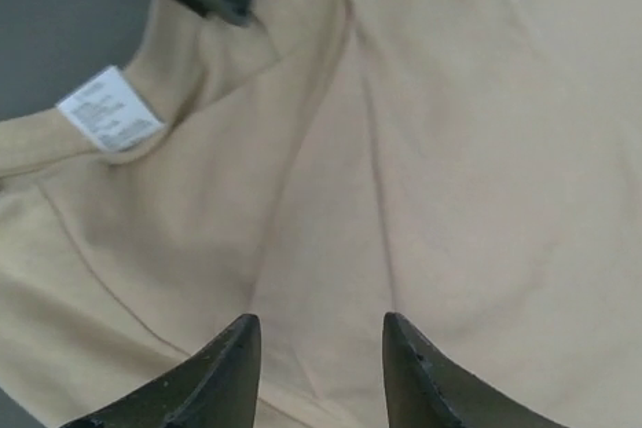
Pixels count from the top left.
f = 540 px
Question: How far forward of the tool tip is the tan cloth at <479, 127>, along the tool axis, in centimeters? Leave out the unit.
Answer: 13.7

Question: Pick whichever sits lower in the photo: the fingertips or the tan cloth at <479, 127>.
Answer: the fingertips

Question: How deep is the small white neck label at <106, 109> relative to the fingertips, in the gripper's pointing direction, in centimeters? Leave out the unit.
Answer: 11.8

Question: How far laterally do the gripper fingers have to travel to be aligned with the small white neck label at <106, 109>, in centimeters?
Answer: left 9.5

